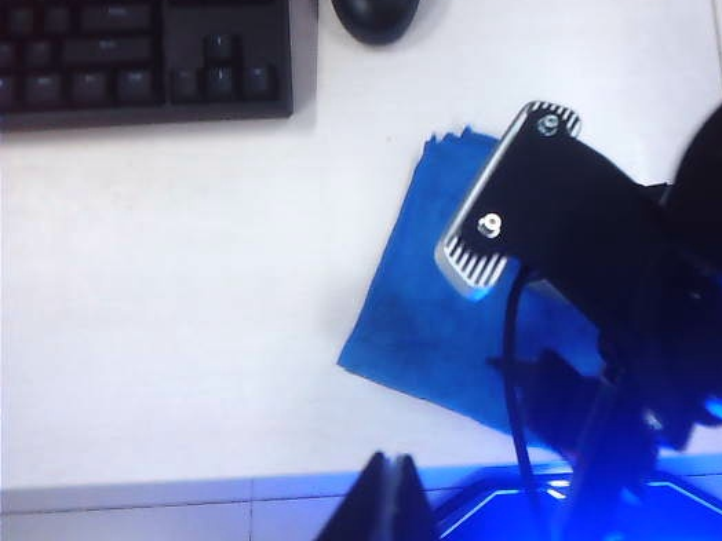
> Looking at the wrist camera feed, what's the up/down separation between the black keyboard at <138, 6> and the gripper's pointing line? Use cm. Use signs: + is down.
-0.9
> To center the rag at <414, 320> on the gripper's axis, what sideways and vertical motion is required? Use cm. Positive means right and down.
-1.5, 14.9
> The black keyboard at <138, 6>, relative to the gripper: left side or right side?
left
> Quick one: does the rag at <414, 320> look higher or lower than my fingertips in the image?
higher
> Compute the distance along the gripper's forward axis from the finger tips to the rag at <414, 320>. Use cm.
21.9
